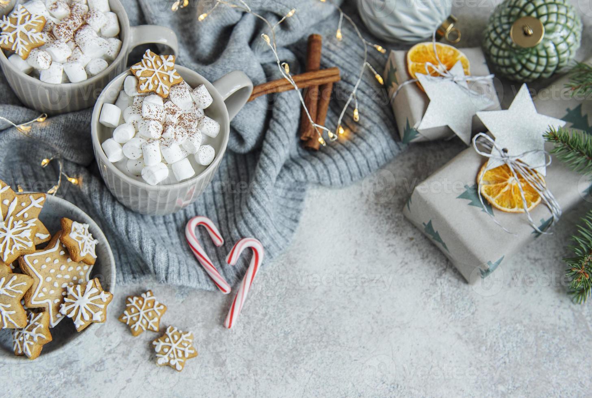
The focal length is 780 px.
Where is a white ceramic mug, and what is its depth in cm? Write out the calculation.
Pixel: (185, 189)
Endpoints: (114, 195), (248, 77)
Size in pixels = √((248 - 114)² + (195 - 77)²) = 179 px
Real size ≈ 12.3 cm
Depth = focal length · real size / size in pixels = 780 · 12.3 / 179 = 53.6 cm
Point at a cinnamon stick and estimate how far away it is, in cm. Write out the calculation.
Pixel: (312, 89)
Endpoints: (306, 139), (315, 34)
Size in pixels = √((315 - 306)² + (139 - 34)²) = 105 px
Real size ≈ 8.5 cm
Depth = focal length · real size / size in pixels = 780 · 8.5 / 105 = 63.1 cm
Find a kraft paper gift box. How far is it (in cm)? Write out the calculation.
Pixel: (419, 100)
Endpoints: (391, 104), (493, 84)
Size in pixels = √((493 - 391)² + (104 - 84)²) = 104 px
Real size ≈ 8.2 cm
Depth = focal length · real size / size in pixels = 780 · 8.2 / 104 = 61.5 cm
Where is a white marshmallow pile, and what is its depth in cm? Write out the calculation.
Pixel: (160, 133)
Endpoints: (99, 122), (216, 135)
Size in pixels = √((216 - 99)² + (135 - 122)²) = 118 px
Real size ≈ 7.8 cm
Depth = focal length · real size / size in pixels = 780 · 7.8 / 118 = 51.6 cm
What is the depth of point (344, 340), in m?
0.599
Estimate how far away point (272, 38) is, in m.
0.620
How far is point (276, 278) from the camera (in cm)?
60.6
